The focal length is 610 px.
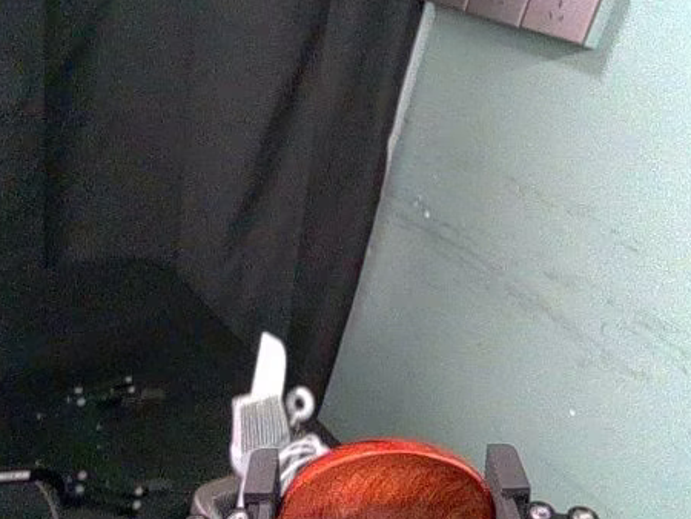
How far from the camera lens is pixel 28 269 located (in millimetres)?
832

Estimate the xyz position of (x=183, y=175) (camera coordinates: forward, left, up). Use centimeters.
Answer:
(88.6, 23.8, 12.3)

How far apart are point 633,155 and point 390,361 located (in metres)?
0.508

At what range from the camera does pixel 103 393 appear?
489mm

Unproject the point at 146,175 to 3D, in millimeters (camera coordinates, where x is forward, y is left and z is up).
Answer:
(858, 284, 120)

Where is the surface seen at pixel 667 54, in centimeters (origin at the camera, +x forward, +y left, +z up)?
(66.7, -35.9, 22.9)

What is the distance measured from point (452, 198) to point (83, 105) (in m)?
0.523

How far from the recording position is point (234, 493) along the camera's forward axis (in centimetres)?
39.3

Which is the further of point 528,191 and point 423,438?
point 423,438

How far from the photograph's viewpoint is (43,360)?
0.697 meters

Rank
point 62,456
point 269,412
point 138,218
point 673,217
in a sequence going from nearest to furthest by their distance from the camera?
point 269,412 < point 62,456 < point 673,217 < point 138,218

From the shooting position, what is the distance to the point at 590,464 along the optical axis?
79.9 centimetres

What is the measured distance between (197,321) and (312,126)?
1.098 feet

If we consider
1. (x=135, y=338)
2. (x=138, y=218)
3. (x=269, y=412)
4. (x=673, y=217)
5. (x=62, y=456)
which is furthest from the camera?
(x=138, y=218)

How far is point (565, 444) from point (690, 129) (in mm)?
432

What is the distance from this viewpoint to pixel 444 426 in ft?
3.168

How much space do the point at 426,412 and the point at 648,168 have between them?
0.508 metres

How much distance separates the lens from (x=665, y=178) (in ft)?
2.257

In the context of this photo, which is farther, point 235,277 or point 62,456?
point 235,277

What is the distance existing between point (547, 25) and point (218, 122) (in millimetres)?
454

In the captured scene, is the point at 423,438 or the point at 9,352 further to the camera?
the point at 423,438

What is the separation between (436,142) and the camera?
908 millimetres

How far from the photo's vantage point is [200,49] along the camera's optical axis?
790mm
